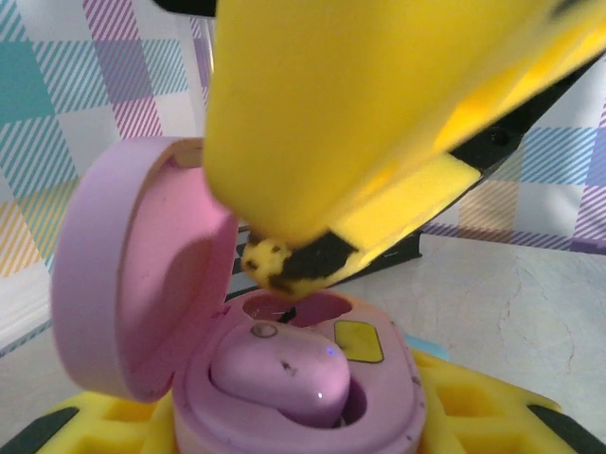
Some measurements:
How far off is the surface at (564, 224) from whoever took this picture?

0.599 m

I need to know which of the surface at (55, 191) and the surface at (86, 296) is farther from the camera.

the surface at (55, 191)

Quick one: depth of the surface at (311, 189)?

0.039 m

how far away is the surface at (68, 123) from the camera in this shot

0.512 m

distance from the surface at (549, 118) to the surface at (564, 224)?

0.175 m

Quick one: depth of the surface at (549, 118)?

0.553 m

